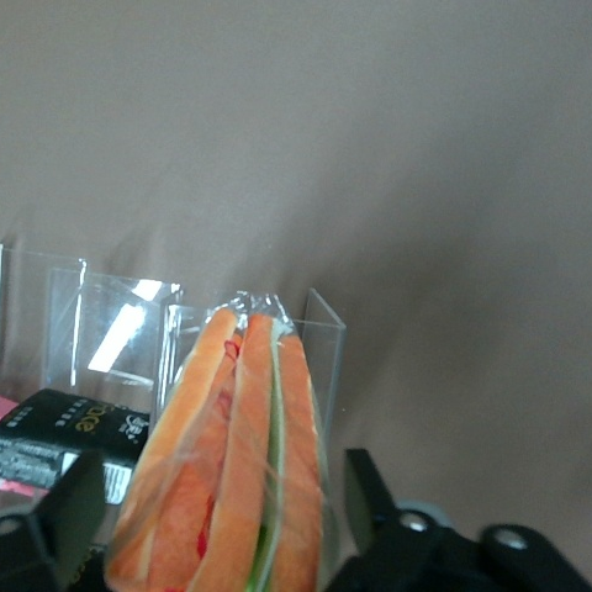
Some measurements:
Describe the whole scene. Clear plastic compartments stand in front of a plain grey-brown surface. One holds a sandwich in clear wrap, and another holds a dark printed package with something pink beside it. Two black gripper fingers reach in from the bottom of the view.
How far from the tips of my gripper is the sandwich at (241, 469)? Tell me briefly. 2.4 centimetres from the fingertips.
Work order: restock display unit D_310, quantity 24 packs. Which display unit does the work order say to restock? D_310
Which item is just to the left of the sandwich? A dark package with printed lettering
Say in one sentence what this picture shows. A wrapped sandwich stands in a clear plastic holder, with a dark package in another clear compartment to its left and black gripper fingers at the bottom edge.
